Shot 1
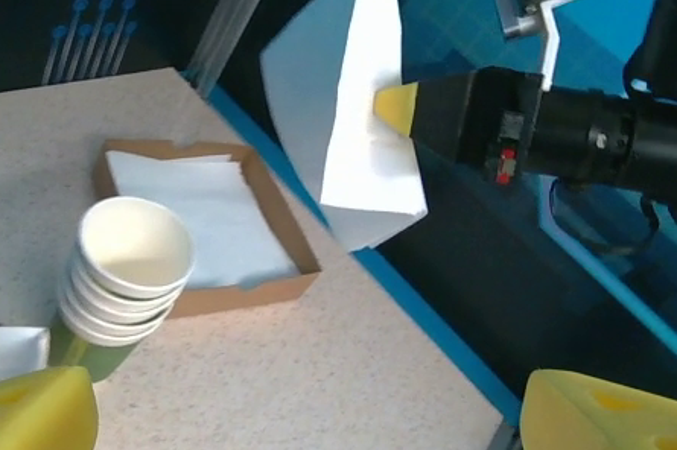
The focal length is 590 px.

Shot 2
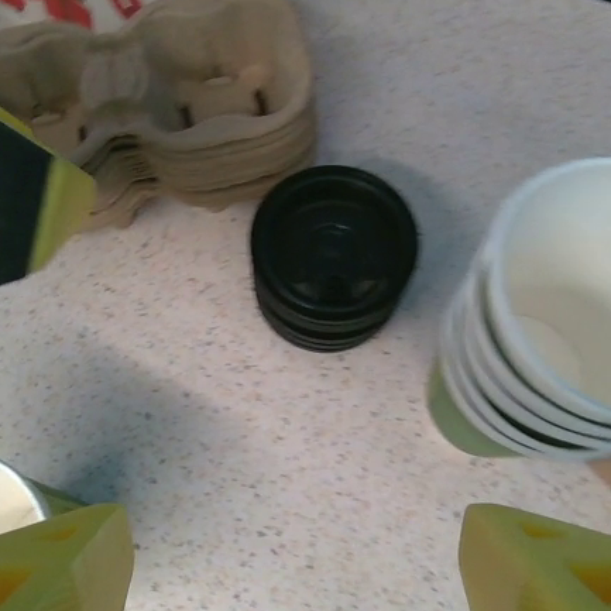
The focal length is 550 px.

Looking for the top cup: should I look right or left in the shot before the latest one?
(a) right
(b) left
b
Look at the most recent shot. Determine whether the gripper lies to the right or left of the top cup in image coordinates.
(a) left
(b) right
a
